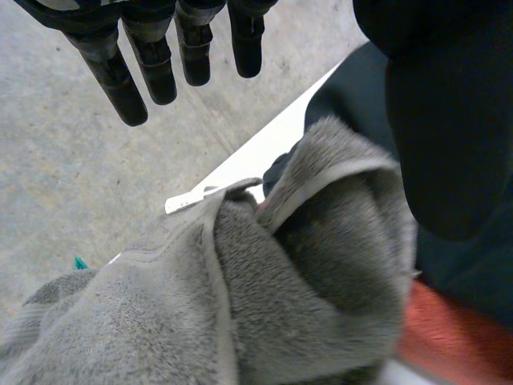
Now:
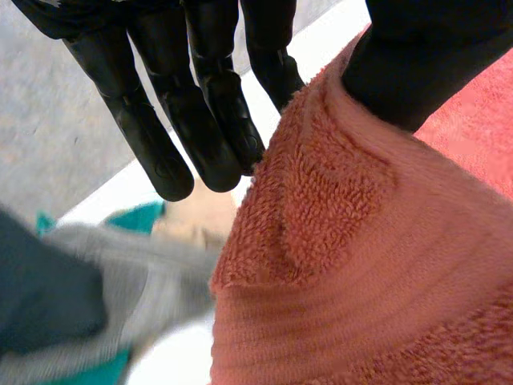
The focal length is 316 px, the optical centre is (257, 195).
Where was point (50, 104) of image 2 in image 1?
[93, 146]
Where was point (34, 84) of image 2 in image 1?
[78, 127]
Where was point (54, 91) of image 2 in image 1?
[97, 132]
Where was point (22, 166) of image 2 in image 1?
[65, 213]
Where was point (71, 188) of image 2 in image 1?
[113, 235]
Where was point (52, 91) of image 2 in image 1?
[95, 132]
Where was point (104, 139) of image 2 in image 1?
[147, 180]
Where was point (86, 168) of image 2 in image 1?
[129, 211]
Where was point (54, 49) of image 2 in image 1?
[97, 91]
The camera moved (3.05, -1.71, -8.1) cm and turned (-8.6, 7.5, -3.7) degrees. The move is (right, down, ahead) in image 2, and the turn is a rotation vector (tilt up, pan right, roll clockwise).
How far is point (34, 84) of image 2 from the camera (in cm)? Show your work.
Match in image 1: (78, 127)
Lens distortion: small
With the camera's turn undone = (78, 127) rotated by (8.6, -7.5, 3.7) degrees = (15, 52)
Parallax in y = 52 - 84 = -32 px
Pixels from centre = 52 - 195 = -143 px
Depth = (focal length * move down - pixels from centre * move ahead) / parallax = (316 * (-1.71) - (-143) * (-8.1)) / (-32) = (-540.36 - 1158.3) / (-32) = -1698.66 / (-32) = 53.1 cm
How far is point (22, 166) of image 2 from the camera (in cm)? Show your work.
Match in image 1: (65, 213)
Lens distortion: small
With the camera's turn undone = (65, 213) rotated by (8.6, -7.5, 3.7) degrees = (2, 150)
Parallax in x = 2 - 22 = -20 px
Pixels from centre = 2 - 257 = -255 px
Depth = (focal length * move right - pixels from centre * move ahead) / parallax = (316 * 3.05 - (-255) * (-8.1)) / (-20) = (963.8 - 2065.5) / (-20) = -1101.7 / (-20) = 55.1 cm
